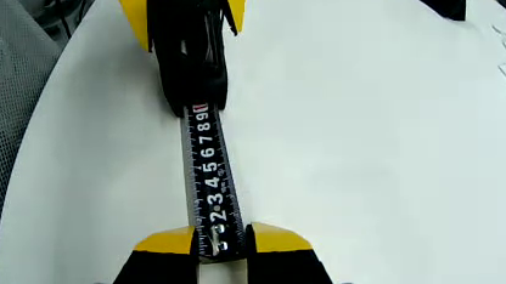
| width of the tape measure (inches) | 1 |
